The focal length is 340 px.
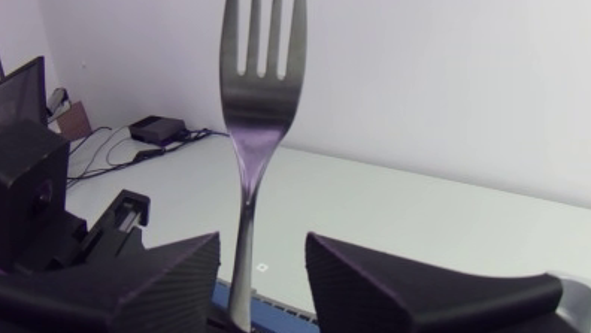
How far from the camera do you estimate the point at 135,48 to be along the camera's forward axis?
1.196 metres

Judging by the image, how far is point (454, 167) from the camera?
66.7 cm

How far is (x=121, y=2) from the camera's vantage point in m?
1.109

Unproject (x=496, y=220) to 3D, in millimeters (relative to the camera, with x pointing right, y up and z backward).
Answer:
(362, -99, -529)

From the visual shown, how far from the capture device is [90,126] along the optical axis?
2020 mm

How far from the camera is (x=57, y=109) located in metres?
1.163

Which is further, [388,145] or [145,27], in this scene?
[145,27]

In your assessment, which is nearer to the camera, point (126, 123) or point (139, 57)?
point (139, 57)

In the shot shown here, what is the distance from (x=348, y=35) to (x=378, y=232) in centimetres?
40.2

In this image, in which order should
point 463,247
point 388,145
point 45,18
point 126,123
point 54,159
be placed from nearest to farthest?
1. point 54,159
2. point 463,247
3. point 388,145
4. point 126,123
5. point 45,18

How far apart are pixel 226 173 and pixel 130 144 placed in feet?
1.827

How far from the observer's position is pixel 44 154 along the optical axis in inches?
3.93

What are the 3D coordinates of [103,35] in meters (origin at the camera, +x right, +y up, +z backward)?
(-0.891, 0.614, -1.321)

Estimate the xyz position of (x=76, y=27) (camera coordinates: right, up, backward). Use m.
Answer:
(-1.217, 0.777, -1.501)

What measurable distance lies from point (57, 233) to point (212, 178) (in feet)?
2.372

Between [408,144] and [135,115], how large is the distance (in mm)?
1265

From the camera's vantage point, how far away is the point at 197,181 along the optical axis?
836mm

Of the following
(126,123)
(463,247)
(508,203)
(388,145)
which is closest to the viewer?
(463,247)

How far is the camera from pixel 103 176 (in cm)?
95.0

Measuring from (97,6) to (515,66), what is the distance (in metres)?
1.610

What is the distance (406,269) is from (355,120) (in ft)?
2.367

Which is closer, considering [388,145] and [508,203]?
[508,203]

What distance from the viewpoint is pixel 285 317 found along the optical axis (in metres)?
0.195
